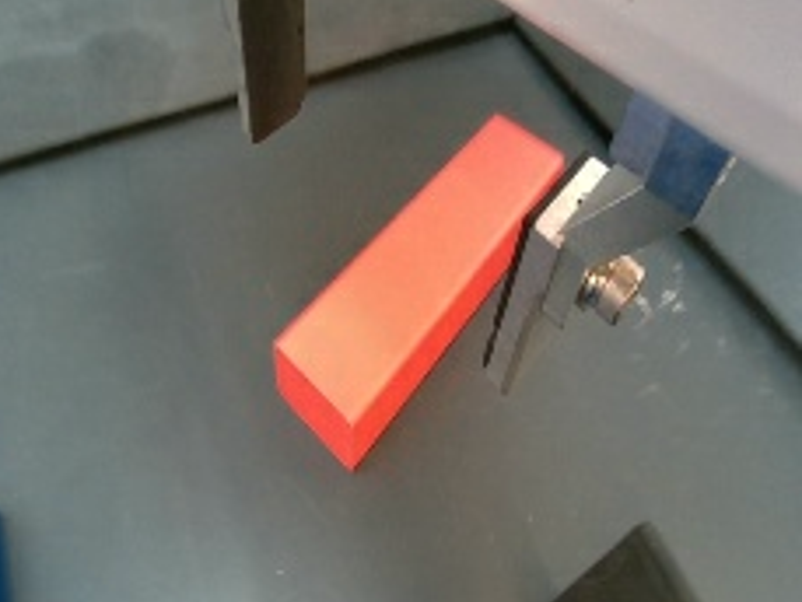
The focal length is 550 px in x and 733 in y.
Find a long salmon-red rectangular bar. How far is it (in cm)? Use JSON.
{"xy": [362, 348], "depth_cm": 20.2}
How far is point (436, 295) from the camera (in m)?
0.215
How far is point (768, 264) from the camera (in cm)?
23.8
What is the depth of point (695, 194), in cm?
8.7
